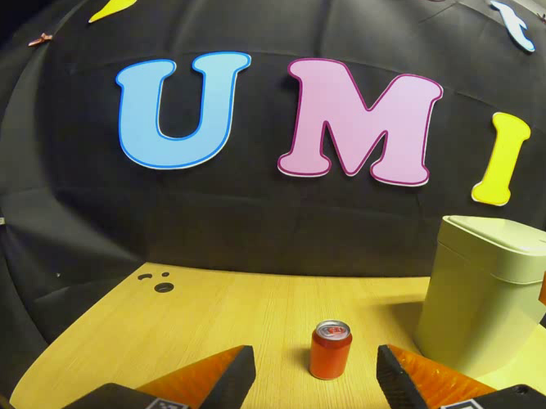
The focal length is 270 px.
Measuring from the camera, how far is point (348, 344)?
1.037 feet

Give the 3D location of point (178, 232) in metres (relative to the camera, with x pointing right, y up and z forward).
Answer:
(-0.250, -0.078, 0.659)

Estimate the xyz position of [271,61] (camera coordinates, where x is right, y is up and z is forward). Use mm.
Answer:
(-18, 360, 504)

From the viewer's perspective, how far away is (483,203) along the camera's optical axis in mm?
530

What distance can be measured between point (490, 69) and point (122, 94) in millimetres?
919

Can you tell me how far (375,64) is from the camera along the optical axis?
48.3cm

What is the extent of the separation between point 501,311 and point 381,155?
17.44 inches

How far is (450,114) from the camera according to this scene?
0.490 meters

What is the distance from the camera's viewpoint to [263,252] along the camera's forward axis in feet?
2.188

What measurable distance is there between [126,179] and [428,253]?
0.848 m

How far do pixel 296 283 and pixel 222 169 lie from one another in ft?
1.252

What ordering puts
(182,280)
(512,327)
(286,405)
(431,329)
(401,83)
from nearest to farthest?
(512,327) < (286,405) < (431,329) < (401,83) < (182,280)

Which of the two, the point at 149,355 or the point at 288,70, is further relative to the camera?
the point at 288,70

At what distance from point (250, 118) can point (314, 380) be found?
0.589 metres

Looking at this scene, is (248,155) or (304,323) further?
(248,155)

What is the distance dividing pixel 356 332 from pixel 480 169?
550mm

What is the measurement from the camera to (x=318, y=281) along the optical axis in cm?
67.6

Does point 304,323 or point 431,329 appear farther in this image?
point 304,323

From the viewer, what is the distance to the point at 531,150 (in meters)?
0.459

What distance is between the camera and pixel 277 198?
0.607m

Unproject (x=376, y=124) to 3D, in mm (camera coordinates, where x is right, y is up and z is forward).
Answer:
(219, 207, 525)

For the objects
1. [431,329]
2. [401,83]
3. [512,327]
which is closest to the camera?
[512,327]

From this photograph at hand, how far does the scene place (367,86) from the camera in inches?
19.69
